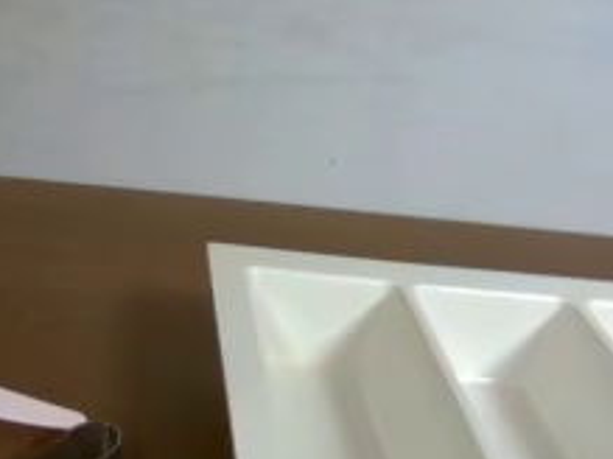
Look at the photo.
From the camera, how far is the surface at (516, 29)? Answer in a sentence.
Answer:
Seen from the camera, the surface at (516, 29) lies at a depth of 0.63 m.
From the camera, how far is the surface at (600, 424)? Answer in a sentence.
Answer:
Seen from the camera, the surface at (600, 424) lies at a depth of 0.42 m.
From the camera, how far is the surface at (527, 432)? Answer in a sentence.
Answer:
Seen from the camera, the surface at (527, 432) lies at a depth of 0.45 m.
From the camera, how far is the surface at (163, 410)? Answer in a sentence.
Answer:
Seen from the camera, the surface at (163, 410) lies at a depth of 0.40 m.
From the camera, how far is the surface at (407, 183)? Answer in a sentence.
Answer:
Seen from the camera, the surface at (407, 183) lies at a depth of 0.66 m.
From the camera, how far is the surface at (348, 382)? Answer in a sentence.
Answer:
Seen from the camera, the surface at (348, 382) lies at a depth of 0.45 m.
